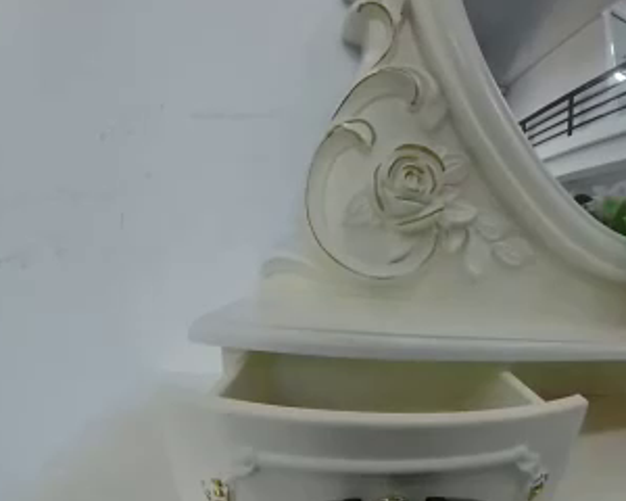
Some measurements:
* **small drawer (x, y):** 387,428
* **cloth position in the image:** not in the image
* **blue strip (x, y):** blue strip not visible
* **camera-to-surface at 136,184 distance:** 12.0 inches
